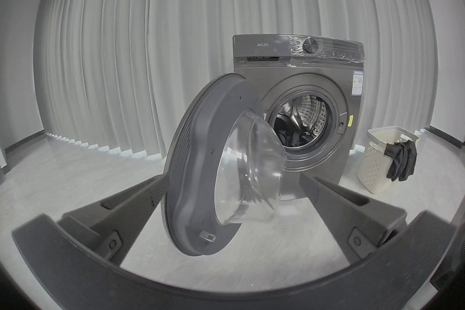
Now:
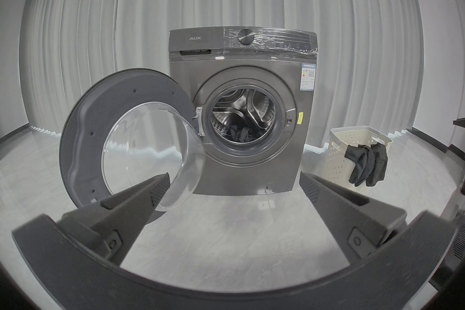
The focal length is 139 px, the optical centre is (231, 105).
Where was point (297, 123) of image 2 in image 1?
[348, 125]
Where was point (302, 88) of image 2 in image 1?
[353, 93]
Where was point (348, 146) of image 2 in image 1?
[387, 145]
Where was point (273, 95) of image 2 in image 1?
[330, 100]
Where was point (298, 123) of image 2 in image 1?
[349, 126]
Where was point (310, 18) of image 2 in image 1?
[342, 25]
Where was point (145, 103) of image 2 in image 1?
[243, 111]
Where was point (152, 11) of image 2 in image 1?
[190, 15]
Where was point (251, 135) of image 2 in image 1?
[300, 139]
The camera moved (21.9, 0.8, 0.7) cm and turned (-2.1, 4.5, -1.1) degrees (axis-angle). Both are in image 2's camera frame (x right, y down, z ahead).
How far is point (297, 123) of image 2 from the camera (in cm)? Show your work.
Match in image 1: (348, 125)
Lens distortion: too large to triangulate
Estimated depth ~ 57.7 cm
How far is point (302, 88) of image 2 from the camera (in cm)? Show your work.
Match in image 1: (353, 93)
Lens distortion: too large to triangulate
Estimated depth ~ 53.4 cm
